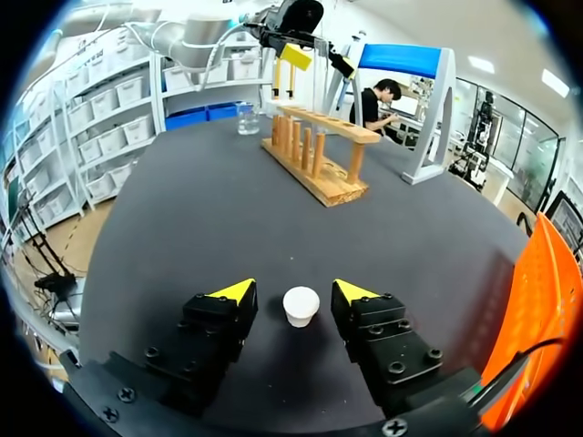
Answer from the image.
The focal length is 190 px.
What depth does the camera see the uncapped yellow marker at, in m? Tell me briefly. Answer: There isn't an uncapped yellow marker in this view.
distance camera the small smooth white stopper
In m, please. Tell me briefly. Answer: Its depth is about 0.10 m.
